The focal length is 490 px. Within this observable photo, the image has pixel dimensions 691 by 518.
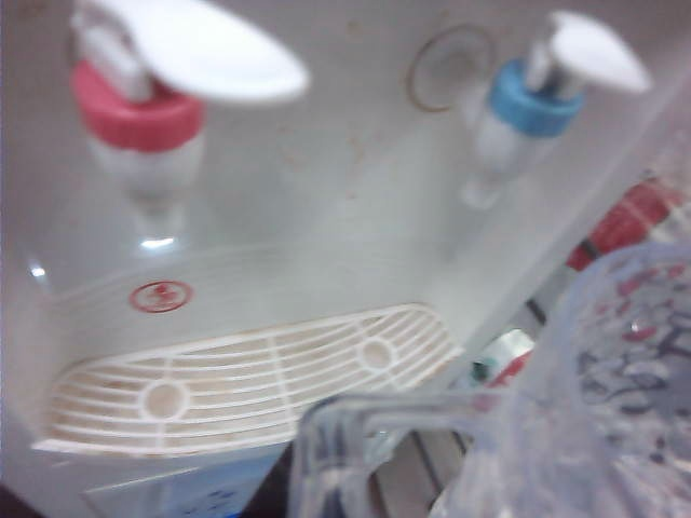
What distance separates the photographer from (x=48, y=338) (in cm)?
22.1

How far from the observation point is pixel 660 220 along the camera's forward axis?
18.68 inches

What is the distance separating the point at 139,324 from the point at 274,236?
8.6cm

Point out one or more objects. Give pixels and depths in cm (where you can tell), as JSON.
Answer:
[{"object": "blue-collared cold water outlet", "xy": [527, 106]}, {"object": "white drip grille", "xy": [248, 378], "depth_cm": 27.2}, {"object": "mug", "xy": [606, 409]}, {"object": "red-collared tap", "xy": [138, 112], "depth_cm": 9.4}]

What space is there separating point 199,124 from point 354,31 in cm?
7.0

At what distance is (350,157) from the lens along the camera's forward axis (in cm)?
19.7

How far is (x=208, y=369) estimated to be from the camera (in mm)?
270

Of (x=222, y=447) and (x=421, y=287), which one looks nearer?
(x=222, y=447)

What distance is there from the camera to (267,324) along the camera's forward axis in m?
0.285

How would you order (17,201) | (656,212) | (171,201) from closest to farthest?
1. (171,201)
2. (17,201)
3. (656,212)

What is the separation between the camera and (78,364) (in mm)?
250

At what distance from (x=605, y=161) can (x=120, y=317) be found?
226 millimetres

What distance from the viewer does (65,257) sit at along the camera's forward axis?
192 mm

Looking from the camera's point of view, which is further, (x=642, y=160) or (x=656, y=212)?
(x=656, y=212)

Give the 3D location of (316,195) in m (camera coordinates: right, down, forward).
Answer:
(-0.016, -0.028, 0.210)

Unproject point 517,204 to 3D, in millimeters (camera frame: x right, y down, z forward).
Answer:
(79, -27, 238)

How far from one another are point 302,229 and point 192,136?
4.80 inches

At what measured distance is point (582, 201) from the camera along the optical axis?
212 mm
